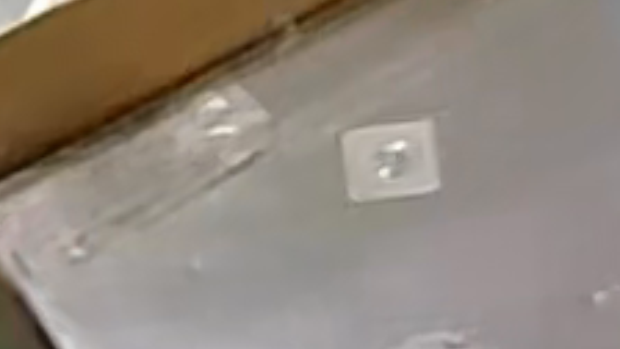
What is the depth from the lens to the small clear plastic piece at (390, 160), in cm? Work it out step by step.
Edge pixels: (342, 167), (438, 155)
Real size across the view ~ 5.8 cm
Size in pixels = sqrt((438 - 342)**2 + (167 - 155)**2) = 97 px
Focal length ~ 1590 px
Distance from the camera = focal length * real size / size in pixels = 1590 * 5.8 / 97 = 95.1 cm
